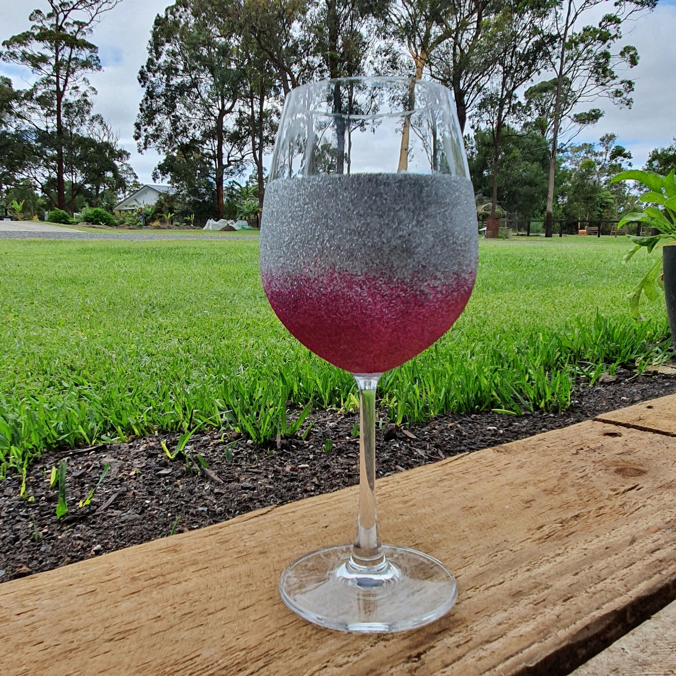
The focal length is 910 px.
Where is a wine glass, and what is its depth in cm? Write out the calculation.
Position in the image: (370, 297)
Edges: (366, 629), (370, 77)
Size in the image = √((370 - 366)² + (629 - 77)²) = 552 px
Actual size ≈ 21.8 cm
Distance from the camera = focal length × actual size / size in the image = 910 × 21.8 / 552 = 35.9 cm
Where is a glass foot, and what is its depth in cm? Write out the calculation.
Position in the image: (368, 591)
Edges: (279, 588), (456, 592)
Size in the image = √((456 - 279)² + (592 - 588)²) = 177 px
Actual size ≈ 7.2 cm
Distance from the camera = focal length × actual size / size in the image = 910 × 7.2 / 177 = 37.0 cm
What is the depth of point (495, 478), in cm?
46.5
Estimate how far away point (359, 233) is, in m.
0.34
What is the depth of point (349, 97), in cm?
36.8
